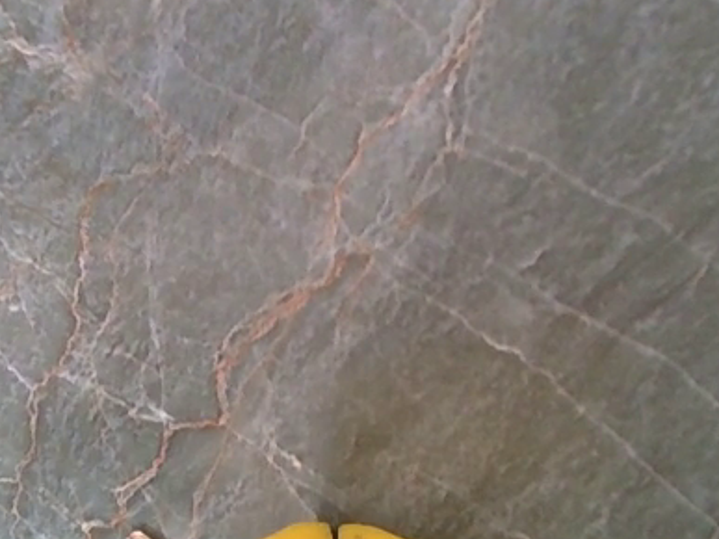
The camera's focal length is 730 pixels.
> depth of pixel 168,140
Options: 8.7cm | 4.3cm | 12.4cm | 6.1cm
8.7cm
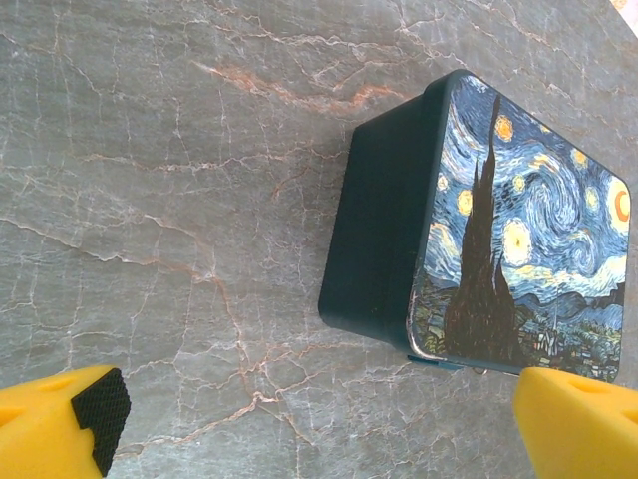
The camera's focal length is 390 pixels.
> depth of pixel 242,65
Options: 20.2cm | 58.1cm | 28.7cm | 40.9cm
20.2cm
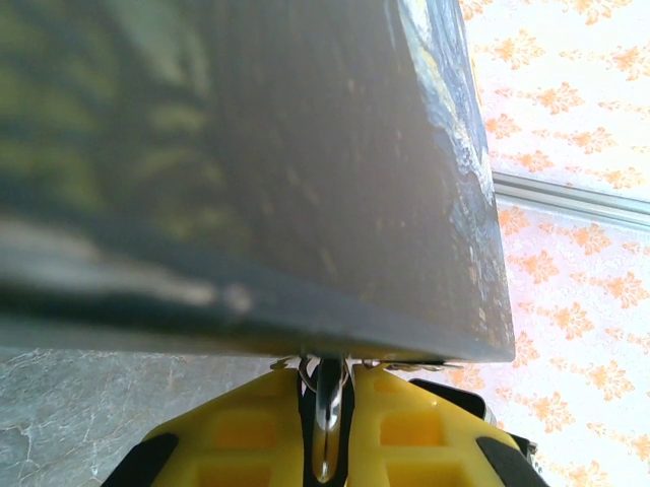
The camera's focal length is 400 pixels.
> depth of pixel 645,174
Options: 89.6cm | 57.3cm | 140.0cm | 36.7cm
57.3cm
